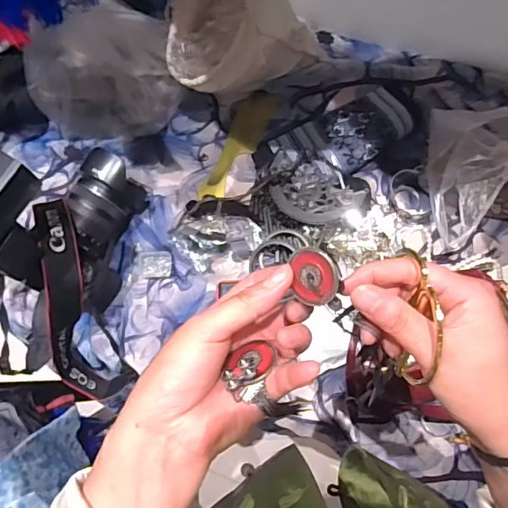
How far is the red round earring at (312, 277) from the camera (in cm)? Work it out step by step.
Opposite edges: (314, 250), (314, 306)
Real size ≈ 3.1 cm
Size in the image = 306 - 250 = 56 px
Focal length ≈ 480 px
Distance = focal length * real size / size in the image = 480 * 3.1 / 56 = 26.6 cm
